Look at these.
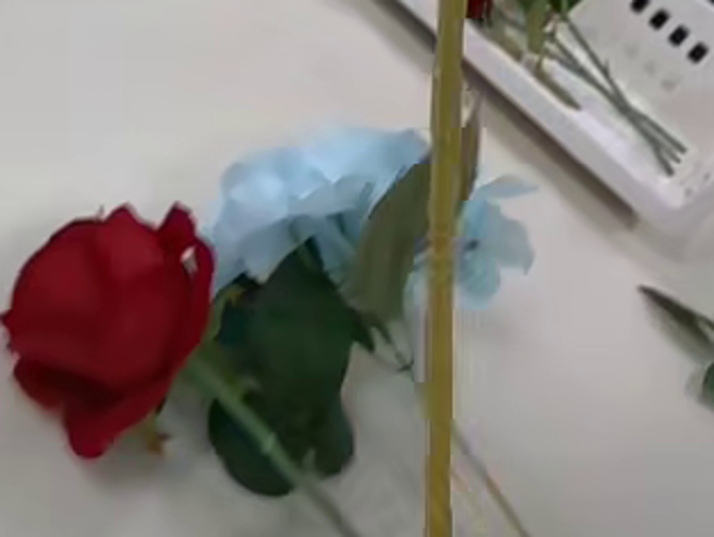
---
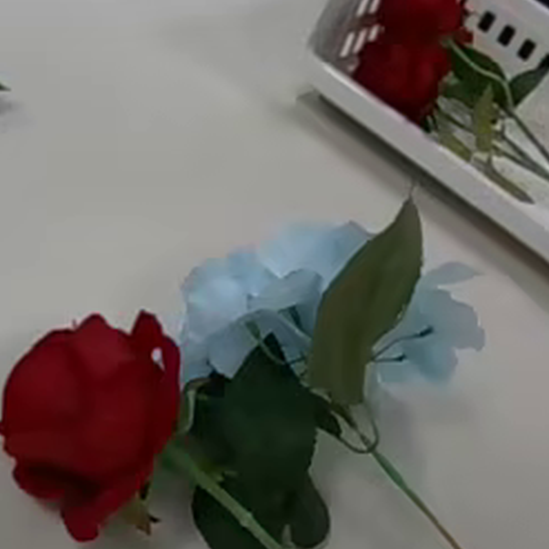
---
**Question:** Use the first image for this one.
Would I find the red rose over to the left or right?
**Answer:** left

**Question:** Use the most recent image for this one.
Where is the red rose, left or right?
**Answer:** left

